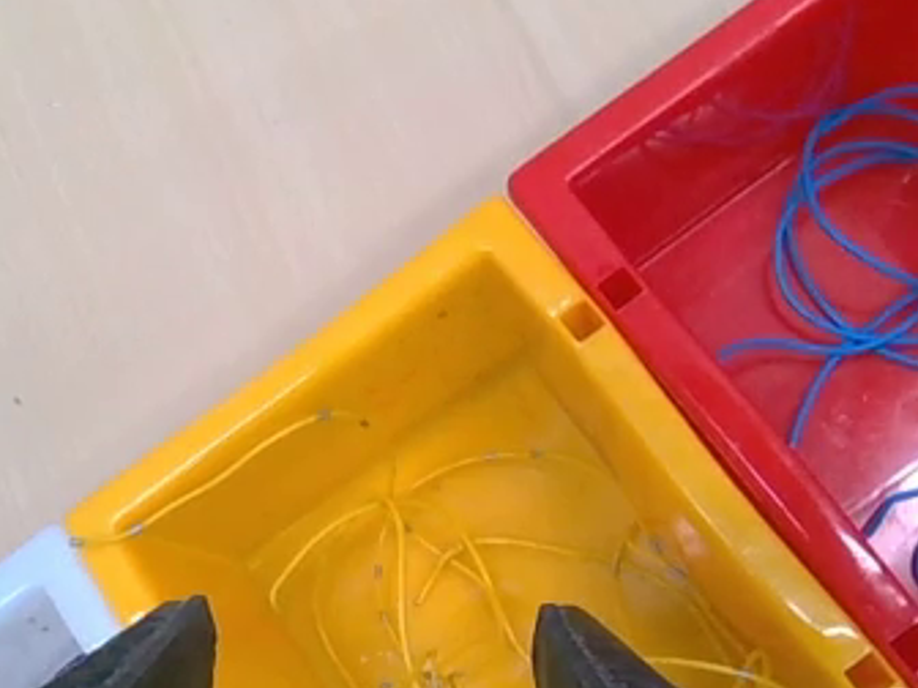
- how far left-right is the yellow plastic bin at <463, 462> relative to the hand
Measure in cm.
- 2.0 cm right
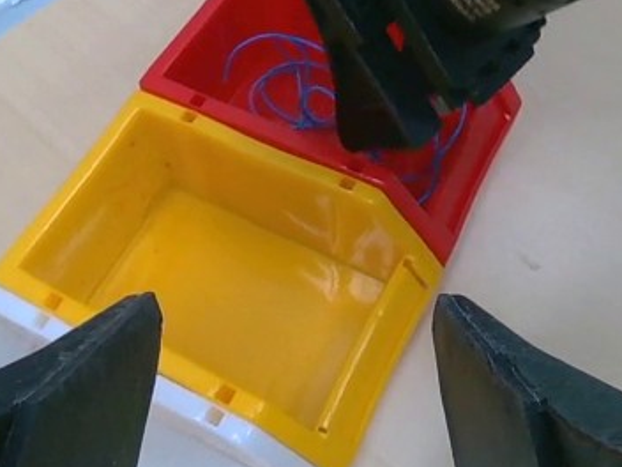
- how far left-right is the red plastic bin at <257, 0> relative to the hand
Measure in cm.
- 3.2 cm left
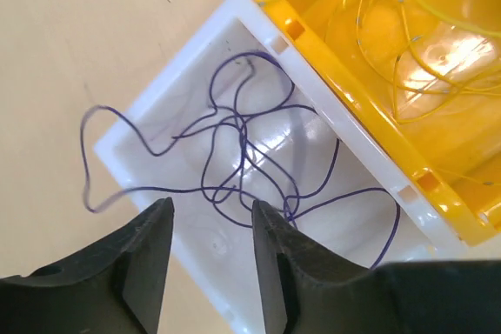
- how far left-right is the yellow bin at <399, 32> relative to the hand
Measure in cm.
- 11.3 cm right
